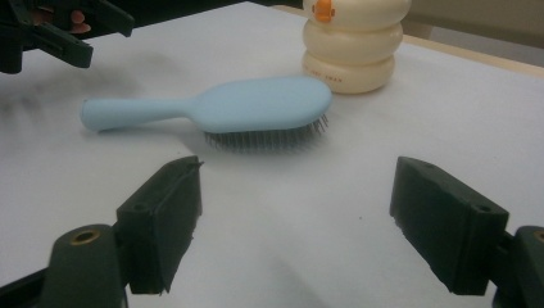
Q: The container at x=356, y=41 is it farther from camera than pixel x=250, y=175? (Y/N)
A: Y.
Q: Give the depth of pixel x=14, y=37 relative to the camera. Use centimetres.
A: Roughly 27.3cm.
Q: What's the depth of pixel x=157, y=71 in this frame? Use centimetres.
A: Roughly 36.1cm.
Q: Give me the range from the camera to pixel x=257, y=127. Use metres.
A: Roughly 0.217m.
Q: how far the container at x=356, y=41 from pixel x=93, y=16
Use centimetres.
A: Roughly 30.8cm.
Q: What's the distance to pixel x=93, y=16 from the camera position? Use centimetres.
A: Roughly 33.2cm.
